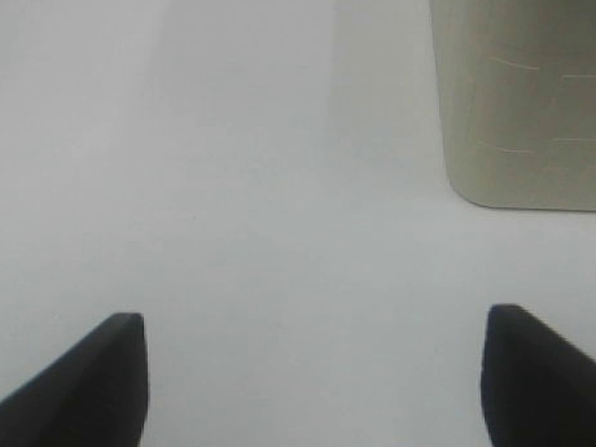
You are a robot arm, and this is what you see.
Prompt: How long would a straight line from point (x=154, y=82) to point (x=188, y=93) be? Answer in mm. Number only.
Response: 33

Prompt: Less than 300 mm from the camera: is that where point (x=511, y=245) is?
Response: no

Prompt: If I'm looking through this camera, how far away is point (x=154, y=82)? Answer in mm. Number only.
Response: 533

